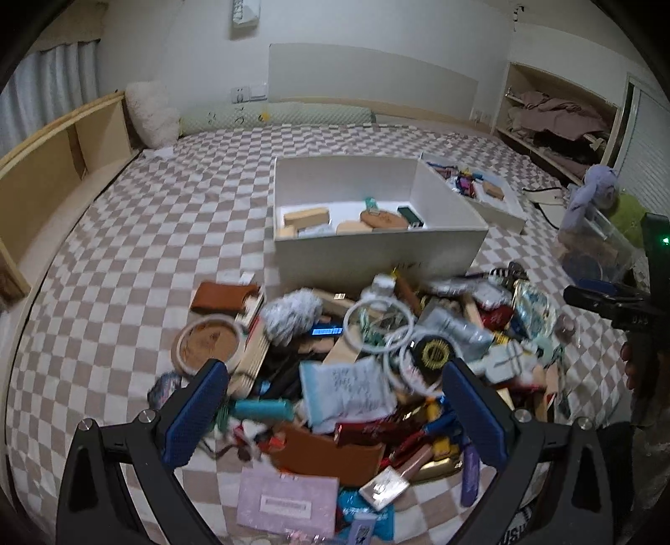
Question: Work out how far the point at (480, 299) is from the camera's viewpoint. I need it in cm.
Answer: 33.9 centimeters

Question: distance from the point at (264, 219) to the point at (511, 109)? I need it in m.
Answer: 1.717 meters

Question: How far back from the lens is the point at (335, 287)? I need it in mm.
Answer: 346 millimeters

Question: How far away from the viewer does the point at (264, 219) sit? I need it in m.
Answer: 0.494 meters

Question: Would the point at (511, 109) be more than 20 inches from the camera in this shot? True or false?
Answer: True

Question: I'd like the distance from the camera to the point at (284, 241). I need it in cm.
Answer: 28.1 centimeters

